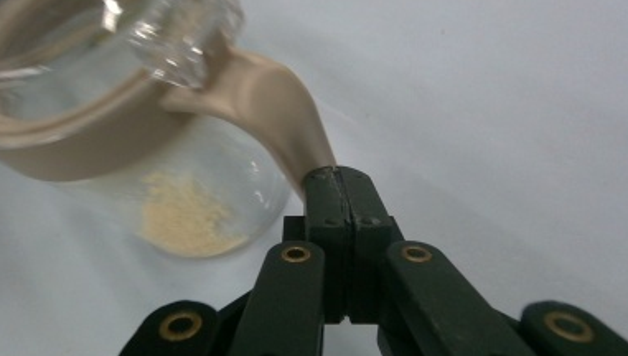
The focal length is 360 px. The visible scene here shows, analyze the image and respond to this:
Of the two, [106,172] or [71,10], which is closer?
[106,172]

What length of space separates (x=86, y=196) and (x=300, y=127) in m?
0.159

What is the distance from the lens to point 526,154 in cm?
15.3

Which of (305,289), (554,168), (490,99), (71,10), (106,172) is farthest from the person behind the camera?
(490,99)

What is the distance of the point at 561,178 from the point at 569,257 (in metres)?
0.033

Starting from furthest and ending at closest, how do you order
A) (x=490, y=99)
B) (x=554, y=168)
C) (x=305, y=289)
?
(x=490, y=99) > (x=554, y=168) > (x=305, y=289)

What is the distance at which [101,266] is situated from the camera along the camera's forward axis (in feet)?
0.548

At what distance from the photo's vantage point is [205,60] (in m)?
0.073

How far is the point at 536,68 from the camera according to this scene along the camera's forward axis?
17.2 centimetres

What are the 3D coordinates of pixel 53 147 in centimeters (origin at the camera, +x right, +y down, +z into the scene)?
(-5.9, -0.7, 7.9)

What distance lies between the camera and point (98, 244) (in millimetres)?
173

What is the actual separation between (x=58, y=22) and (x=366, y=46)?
0.144m

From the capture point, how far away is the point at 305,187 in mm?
87

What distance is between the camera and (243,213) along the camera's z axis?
6.51 inches

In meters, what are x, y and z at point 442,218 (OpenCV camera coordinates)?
(0.052, 0.016, 0.146)

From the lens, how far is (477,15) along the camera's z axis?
0.196 meters

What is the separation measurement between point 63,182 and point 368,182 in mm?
80

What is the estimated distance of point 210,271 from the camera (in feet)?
0.508

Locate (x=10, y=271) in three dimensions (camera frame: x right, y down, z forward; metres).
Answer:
(-0.153, 0.047, 0.176)

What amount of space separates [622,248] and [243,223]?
14.6 cm

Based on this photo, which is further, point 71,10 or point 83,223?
point 83,223

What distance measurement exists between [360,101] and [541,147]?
0.083m

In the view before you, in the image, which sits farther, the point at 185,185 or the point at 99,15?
the point at 185,185
